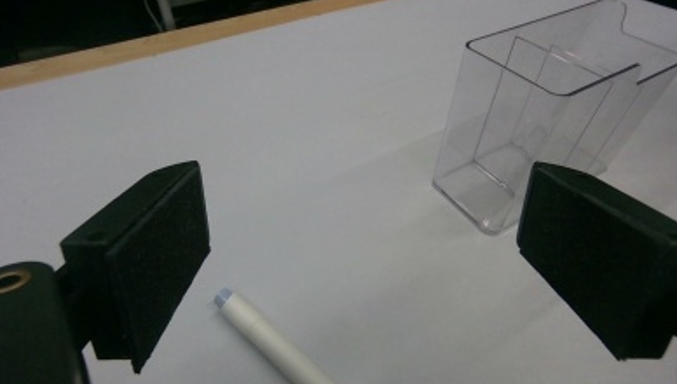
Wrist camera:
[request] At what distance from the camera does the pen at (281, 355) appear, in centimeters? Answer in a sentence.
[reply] The distance between the lens and the pen at (281, 355) is 18.3 centimeters.
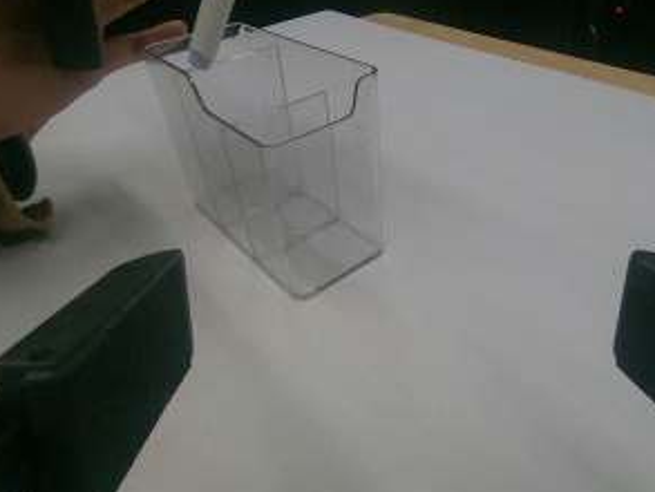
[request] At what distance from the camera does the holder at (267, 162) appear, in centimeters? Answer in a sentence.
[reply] The distance between the lens and the holder at (267, 162) is 19.2 centimeters.
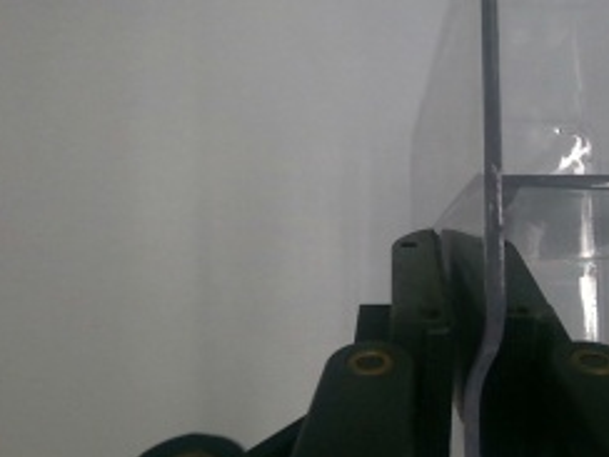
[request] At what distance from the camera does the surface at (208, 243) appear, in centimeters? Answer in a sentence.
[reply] The distance between the lens and the surface at (208, 243) is 20.3 centimeters.
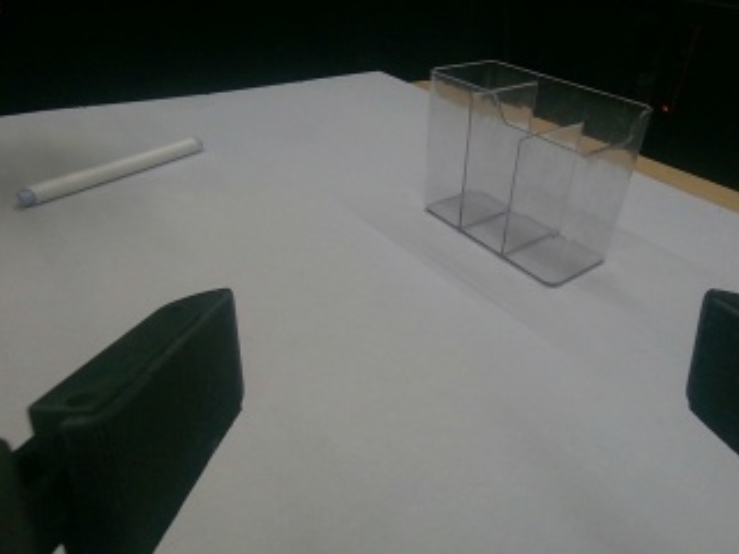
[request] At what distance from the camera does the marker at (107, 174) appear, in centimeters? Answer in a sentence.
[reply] The distance between the lens and the marker at (107, 174) is 40.8 centimeters.
